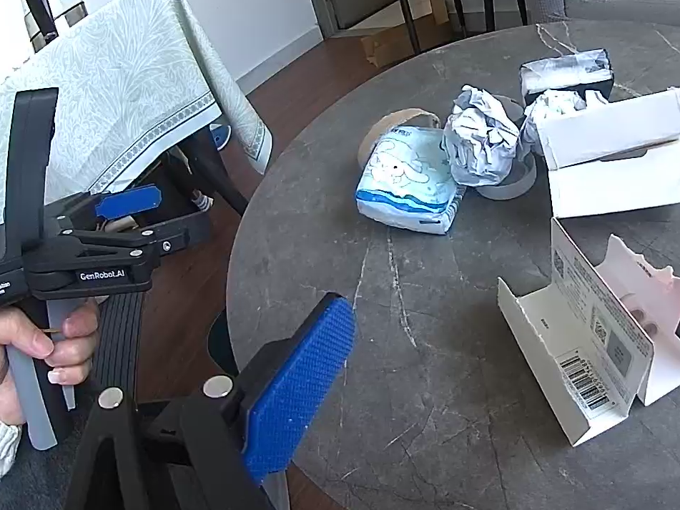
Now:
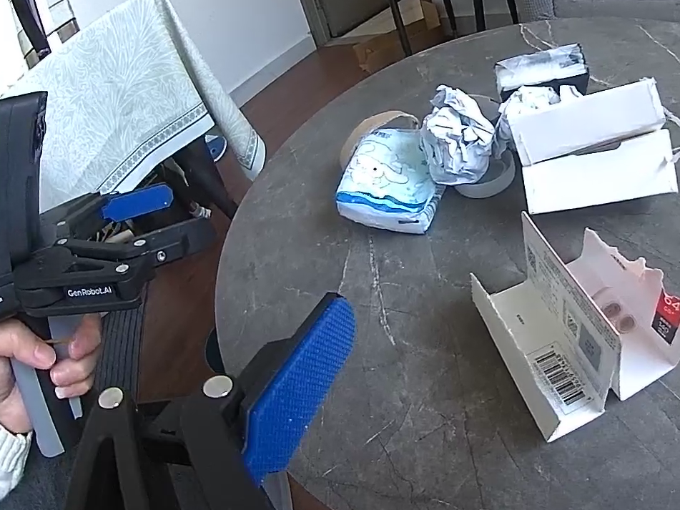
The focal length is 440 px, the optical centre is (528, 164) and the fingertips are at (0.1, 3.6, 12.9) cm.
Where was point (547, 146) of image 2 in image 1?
[574, 151]
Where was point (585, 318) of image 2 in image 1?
[617, 325]
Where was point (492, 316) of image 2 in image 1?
[519, 320]
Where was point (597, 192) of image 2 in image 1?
[622, 198]
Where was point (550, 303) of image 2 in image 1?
[577, 309]
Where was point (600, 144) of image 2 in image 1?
[626, 151]
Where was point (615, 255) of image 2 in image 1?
[641, 262]
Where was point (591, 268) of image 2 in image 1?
[614, 274]
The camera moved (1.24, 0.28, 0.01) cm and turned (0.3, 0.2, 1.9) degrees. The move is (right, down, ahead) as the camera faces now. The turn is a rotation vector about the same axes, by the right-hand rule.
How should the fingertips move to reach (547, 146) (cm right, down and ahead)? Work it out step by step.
In image 1: (574, 151)
Lens distortion: small
Without the rotation = (574, 151) rotated by (-0.3, -0.2, -1.9) degrees = (572, 152)
Disparity in x = 572 - 547 = 25 px
Pixels from centre = 572 - 528 = 44 px
Depth = (focal length · move right - pixels from centre · move ahead) / disparity = (440 · 1.24 - 44 · 0.01) / 25 = (545.6 - 0.44) / 25 = 545.16 / 25 = 21.8 cm
Right of the camera = (x - centre x) · depth / focal length = (547 - 528) · 21.8 / 440 = 0.9 cm
Down from the camera = (y - centre y) · depth / focal length = (146 - 164) · 21.8 / 440 = -0.9 cm
From the fingertips = (right, down, depth) - fingertips = (0.9, -0.9, 21.8) - (0.1, 3.6, 12.9) = (0.8, -4.5, 8.9) cm
Between the fingers? no
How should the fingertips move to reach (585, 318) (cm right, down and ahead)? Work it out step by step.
In image 1: (617, 325)
Lens distortion: small
Without the rotation = (617, 325) rotated by (-0.3, -0.2, -1.9) degrees = (621, 324)
Disparity in x = 621 - 585 = 36 px
Pixels from centre = 621 - 528 = 93 px
Depth = (focal length · move right - pixels from centre · move ahead) / disparity = (440 · 1.24 - 93 · 0.01) / 36 = (545.6 - 0.93) / 36 = 544.67 / 36 = 15.1 cm
Right of the camera ≈ 2.1 cm
Down from the camera ≈ 5.6 cm
From the fingertips = (right, down, depth) - fingertips = (2.1, 5.6, 15.1) - (0.1, 3.6, 12.9) = (2.0, 2.0, 2.2) cm
Between the fingers? no
